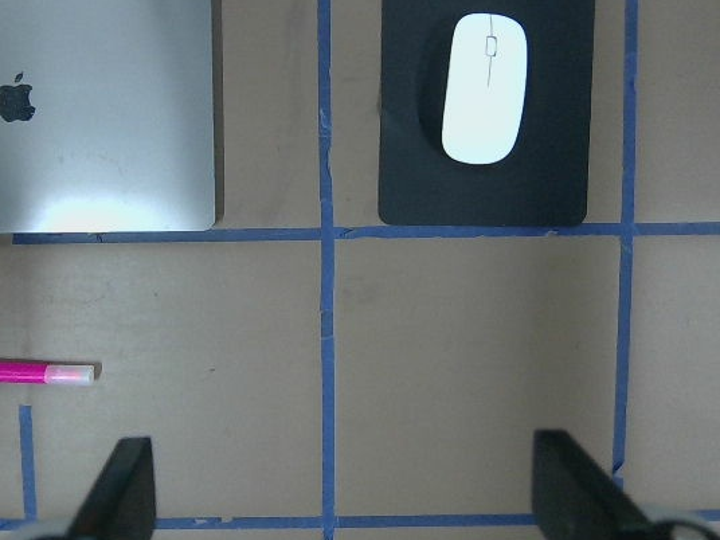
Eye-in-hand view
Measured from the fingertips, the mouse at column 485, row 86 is 0.371 meters away.
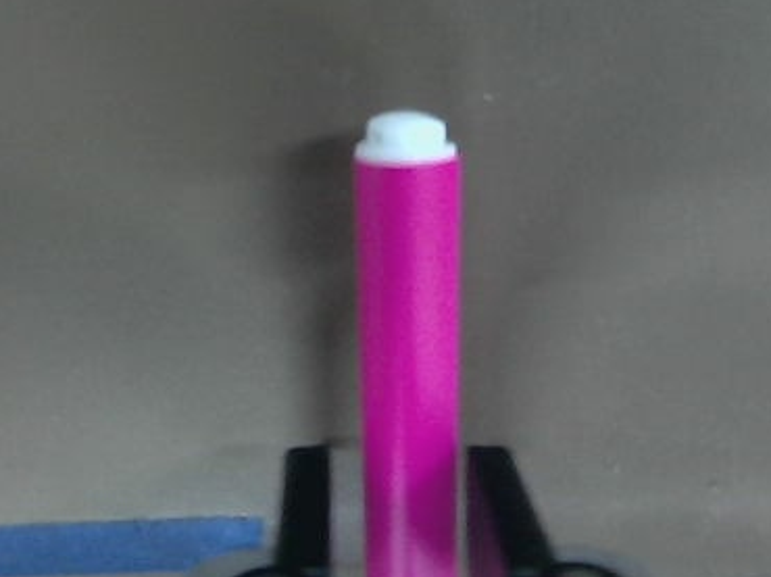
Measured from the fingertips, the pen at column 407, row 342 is 0.035 meters away.
